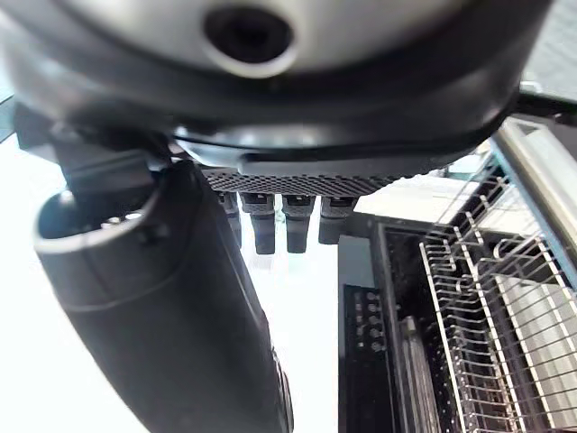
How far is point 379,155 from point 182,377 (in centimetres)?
7.3

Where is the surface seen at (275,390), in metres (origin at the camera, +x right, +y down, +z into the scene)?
(-0.004, 0.055, 0.092)

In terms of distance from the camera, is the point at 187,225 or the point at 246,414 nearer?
the point at 187,225

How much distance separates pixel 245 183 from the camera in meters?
0.107

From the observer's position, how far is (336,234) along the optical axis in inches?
7.00

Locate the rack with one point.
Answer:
(506, 334)

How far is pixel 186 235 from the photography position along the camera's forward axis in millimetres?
58

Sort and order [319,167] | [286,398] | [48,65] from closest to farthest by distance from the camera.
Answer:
[48,65] → [319,167] → [286,398]

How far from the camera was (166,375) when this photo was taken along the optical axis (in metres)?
0.067

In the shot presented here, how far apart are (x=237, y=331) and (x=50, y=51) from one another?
2.71 inches

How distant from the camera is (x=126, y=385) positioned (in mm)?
68

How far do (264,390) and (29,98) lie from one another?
92mm

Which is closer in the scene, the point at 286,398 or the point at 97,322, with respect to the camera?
the point at 97,322

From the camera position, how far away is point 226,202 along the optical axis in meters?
0.148

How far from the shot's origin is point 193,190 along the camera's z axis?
0.201 feet

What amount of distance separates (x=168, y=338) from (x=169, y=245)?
0.022m

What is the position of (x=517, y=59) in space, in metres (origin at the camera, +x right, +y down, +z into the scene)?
(0.039, -0.029, 0.046)

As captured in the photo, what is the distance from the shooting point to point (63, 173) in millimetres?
55
